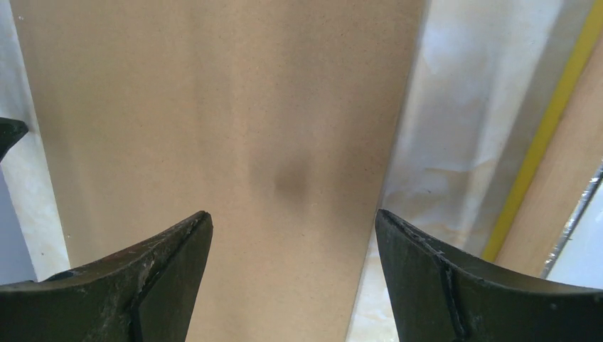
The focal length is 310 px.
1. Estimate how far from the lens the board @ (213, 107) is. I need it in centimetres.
17.7 centimetres
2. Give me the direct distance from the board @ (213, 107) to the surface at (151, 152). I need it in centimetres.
7.1 centimetres
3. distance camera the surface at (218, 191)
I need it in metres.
0.196 metres
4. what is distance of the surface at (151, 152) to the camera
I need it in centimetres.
21.5 centimetres
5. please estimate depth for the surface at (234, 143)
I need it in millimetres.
178 millimetres
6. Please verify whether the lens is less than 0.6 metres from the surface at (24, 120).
yes
